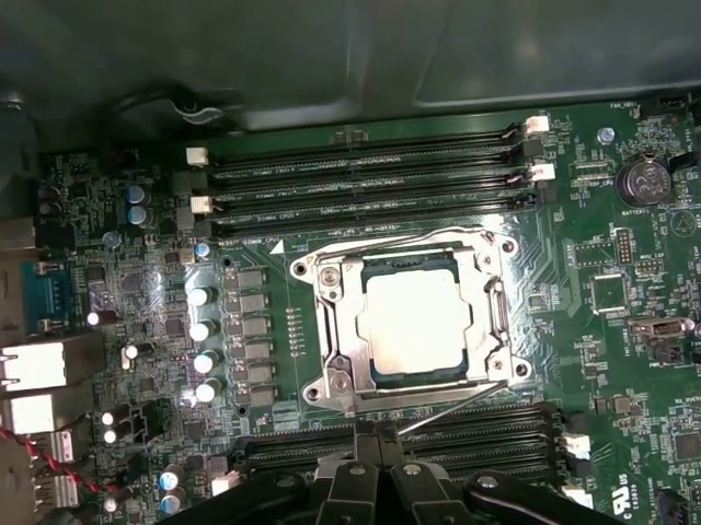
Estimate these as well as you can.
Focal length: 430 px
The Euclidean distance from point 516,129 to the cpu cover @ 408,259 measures 7 centimetres.
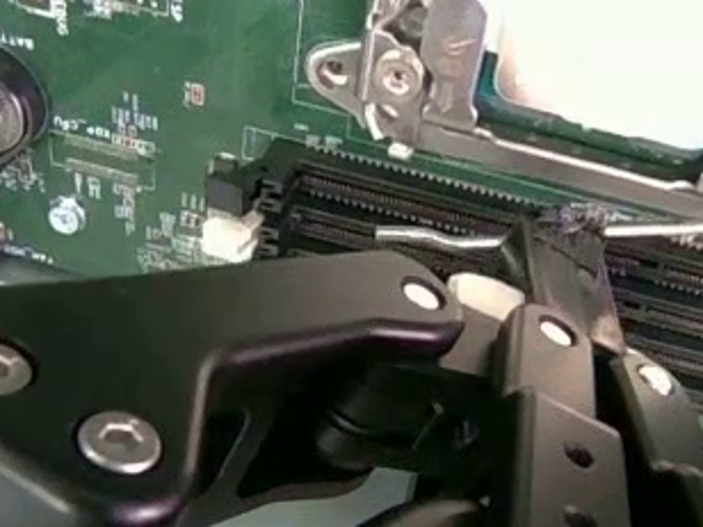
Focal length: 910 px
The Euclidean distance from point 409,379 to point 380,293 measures 1 centimetre.
